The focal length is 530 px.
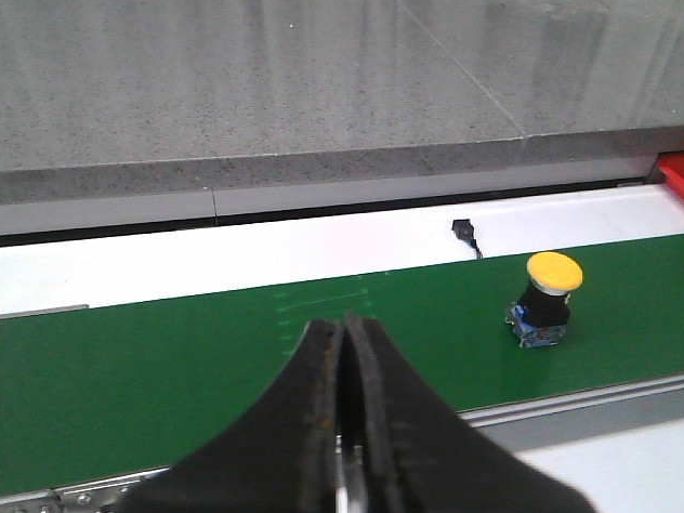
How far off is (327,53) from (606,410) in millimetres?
623

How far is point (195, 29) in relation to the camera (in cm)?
87.5

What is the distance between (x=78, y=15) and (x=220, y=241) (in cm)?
57.6

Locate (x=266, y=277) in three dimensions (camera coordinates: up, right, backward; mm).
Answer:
(-23, -81, -571)

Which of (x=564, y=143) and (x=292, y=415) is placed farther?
(x=564, y=143)

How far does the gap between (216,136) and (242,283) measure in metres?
0.173

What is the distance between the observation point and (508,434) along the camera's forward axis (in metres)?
0.444

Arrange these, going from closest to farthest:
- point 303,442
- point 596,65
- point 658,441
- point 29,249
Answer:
point 303,442, point 658,441, point 29,249, point 596,65

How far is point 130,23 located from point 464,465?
0.982 m

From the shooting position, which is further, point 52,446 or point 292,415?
point 52,446

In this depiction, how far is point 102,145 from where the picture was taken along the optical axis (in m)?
0.575

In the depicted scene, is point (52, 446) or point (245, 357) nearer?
point (52, 446)

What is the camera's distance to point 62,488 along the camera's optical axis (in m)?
0.328

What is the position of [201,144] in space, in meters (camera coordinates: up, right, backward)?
(0.124, -0.156, -0.586)

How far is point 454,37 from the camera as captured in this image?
2.952 feet

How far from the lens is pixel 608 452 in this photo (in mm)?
433

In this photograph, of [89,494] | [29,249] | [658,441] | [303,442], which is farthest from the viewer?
[29,249]

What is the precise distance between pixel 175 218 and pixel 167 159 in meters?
0.086

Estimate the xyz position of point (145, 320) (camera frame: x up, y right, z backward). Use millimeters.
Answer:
(-51, -156, -427)

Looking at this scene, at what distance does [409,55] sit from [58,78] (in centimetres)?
50.3

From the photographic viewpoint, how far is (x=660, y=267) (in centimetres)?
49.2

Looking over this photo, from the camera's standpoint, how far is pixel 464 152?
0.624 metres

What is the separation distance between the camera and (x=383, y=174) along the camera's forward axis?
62.4cm
